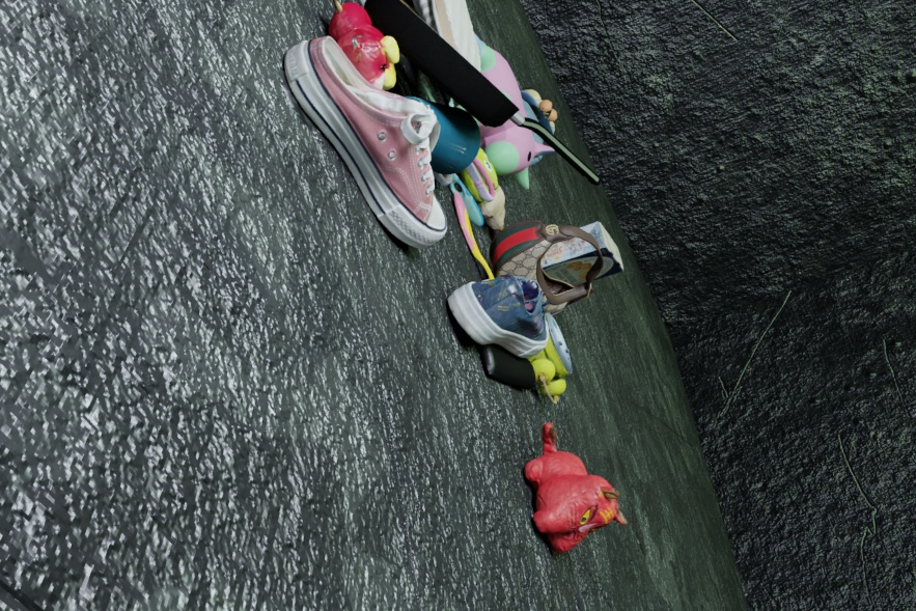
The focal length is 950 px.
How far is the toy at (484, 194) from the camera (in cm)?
127.0
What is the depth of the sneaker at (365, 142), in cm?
85.1
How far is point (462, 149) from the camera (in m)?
1.156
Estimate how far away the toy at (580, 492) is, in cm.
102.2
